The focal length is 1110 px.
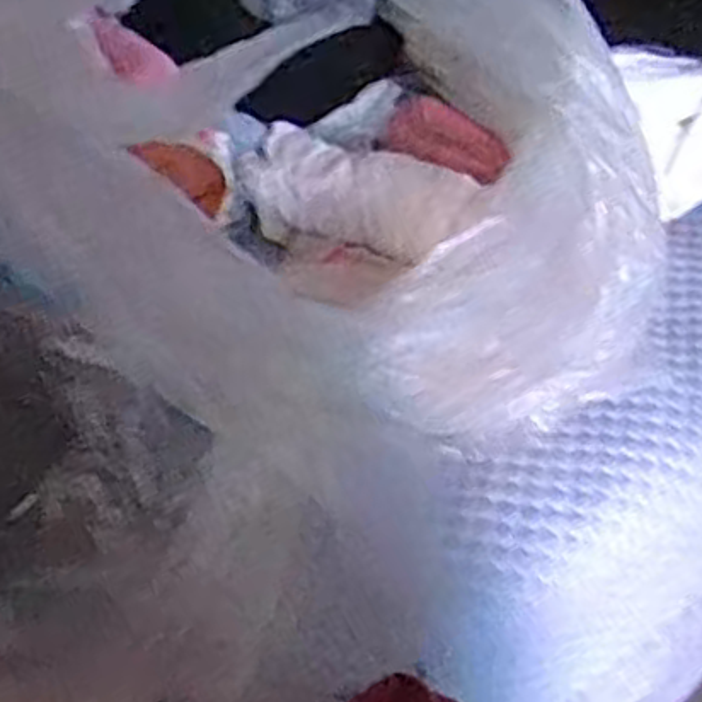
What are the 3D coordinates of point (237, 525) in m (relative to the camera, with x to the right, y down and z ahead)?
(-0.059, 0.089, 0.586)

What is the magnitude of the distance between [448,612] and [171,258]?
24.3 cm

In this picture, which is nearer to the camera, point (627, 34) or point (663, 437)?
point (663, 437)

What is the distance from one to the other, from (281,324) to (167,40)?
0.357m

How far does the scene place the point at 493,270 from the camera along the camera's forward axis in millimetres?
656

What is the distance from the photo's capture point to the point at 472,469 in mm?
668

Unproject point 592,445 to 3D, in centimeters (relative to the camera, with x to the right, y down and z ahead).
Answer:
(14.5, 5.6, 69.4)

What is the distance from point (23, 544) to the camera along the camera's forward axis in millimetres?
478

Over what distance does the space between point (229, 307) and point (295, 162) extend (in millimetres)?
218

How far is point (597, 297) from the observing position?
0.666m

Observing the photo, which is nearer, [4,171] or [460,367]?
[4,171]

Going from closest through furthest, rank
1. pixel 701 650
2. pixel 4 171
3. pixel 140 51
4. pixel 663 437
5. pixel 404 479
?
pixel 4 171, pixel 404 479, pixel 663 437, pixel 140 51, pixel 701 650

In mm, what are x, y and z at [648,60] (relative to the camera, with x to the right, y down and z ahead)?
(208, -204, 780)

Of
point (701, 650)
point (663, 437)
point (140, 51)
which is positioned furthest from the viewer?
point (701, 650)

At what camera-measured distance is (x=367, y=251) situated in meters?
0.758

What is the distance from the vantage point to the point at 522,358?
2.188 ft

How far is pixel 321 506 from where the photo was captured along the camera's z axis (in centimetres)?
59.8

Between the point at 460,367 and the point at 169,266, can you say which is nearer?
the point at 169,266

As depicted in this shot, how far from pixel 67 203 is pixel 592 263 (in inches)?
12.00

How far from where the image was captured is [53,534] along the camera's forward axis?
1.590 feet

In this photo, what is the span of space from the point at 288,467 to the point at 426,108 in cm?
35.1

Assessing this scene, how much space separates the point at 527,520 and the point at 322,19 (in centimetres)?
32.8

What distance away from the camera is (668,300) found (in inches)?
30.92
